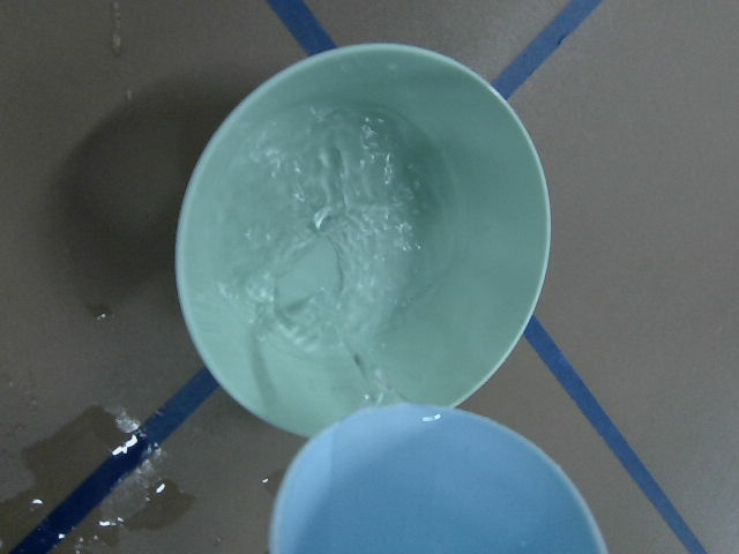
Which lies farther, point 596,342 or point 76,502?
point 596,342

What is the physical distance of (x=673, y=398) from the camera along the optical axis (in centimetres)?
29.9

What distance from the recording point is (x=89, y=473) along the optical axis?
18.4 centimetres

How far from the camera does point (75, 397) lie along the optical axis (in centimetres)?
17.6

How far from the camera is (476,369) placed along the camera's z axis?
0.186 m

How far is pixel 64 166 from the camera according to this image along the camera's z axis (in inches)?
6.27

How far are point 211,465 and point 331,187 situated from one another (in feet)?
0.372

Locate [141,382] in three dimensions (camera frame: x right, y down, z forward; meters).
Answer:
(-0.078, 0.037, 0.183)

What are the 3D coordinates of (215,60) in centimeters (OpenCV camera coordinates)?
(-4.9, -6.8, 16.8)

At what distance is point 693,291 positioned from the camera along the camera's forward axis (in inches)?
11.15

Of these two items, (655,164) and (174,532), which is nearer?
(174,532)

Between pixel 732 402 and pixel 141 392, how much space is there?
1.091 feet

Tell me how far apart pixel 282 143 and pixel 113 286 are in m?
0.072

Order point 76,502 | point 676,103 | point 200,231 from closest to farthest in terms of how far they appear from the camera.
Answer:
point 200,231, point 76,502, point 676,103

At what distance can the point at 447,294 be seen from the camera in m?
0.203

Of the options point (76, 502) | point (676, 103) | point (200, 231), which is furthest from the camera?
point (676, 103)

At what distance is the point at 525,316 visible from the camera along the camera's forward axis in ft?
0.602

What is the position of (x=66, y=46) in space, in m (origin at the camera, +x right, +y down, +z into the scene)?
(-0.087, -0.066, 0.152)

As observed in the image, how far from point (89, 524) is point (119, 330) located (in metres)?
0.073

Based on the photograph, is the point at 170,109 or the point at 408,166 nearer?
the point at 170,109

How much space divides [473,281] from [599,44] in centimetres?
11.6

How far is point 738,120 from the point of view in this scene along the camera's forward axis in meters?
0.264

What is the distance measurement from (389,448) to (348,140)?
103mm
